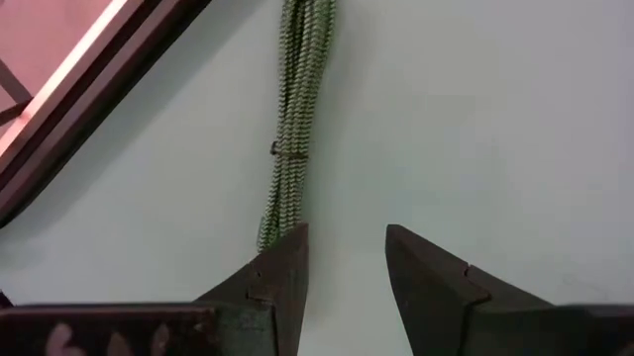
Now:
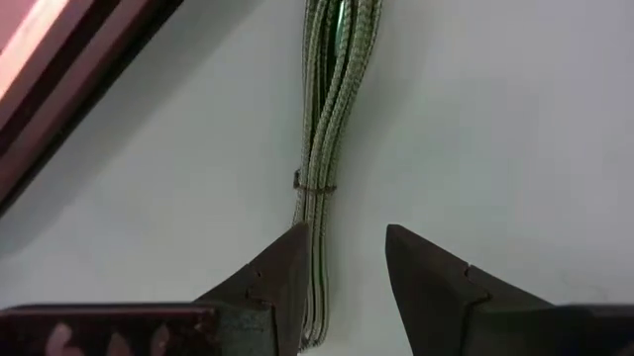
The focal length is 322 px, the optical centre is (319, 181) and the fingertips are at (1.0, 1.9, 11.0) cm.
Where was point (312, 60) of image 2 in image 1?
[284, 46]
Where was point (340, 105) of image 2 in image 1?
[309, 77]
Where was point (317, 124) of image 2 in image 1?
[290, 94]
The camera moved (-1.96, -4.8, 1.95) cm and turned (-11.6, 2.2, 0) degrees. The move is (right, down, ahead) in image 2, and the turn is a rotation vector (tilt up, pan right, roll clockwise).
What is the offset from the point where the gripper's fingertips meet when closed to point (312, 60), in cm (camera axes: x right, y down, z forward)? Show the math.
In image 1: (284, 46)
Lens distortion: small
With the camera's turn undone = (284, 46) rotated by (11.6, -2.2, 0) degrees = (267, -40)
Disparity in y = -40 - 60 = -100 px
Pixels from centre = -40 - 181 = -221 px
Depth = (focal length × move down - pixels from centre × move ahead) / disparity = (322 × (-4.8) - (-221) × 1.95) / (-100) = (-1545.6 - (-430.95)) / (-100) = -1114.65 / (-100) = 11.1 cm
Right of the camera = (x - centre x) × depth / focal length = (312 - 319) × 11.1 / 322 = -0.2 cm
Down from the camera = (y - centre y) × depth / focal length = (60 - 181) × 11.1 / 322 = -4.2 cm
Offset = (right, down, depth) - fingertips = (-0.2, -4.2, 11.1) - (1.0, 1.9, 11.0) = (-1.2, -6.1, 0.1) cm
Between the fingers? no
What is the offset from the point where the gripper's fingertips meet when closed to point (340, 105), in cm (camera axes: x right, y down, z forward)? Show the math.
In image 1: (309, 77)
Lens distortion: small
With the camera's turn undone = (309, 77) rotated by (11.6, -2.2, 0) degrees = (295, -1)
Disparity in y = -1 - 105 = -106 px
Pixels from centre = -1 - 181 = -182 px
Depth = (focal length × move down - pixels from centre × move ahead) / disparity = (322 × (-4.8) - (-182) × 1.95) / (-106) = (-1545.6 - (-354.9)) / (-106) = -1190.7 / (-106) = 11.2 cm
Right of the camera = (x - centre x) × depth / focal length = (340 - 319) × 11.2 / 322 = 0.7 cm
Down from the camera = (y - centre y) × depth / focal length = (105 - 181) × 11.2 / 322 = -2.6 cm
Offset = (right, down, depth) - fingertips = (0.7, -2.6, 11.2) - (1.0, 1.9, 11.0) = (-0.3, -4.5, 0.2) cm
Between the fingers? no
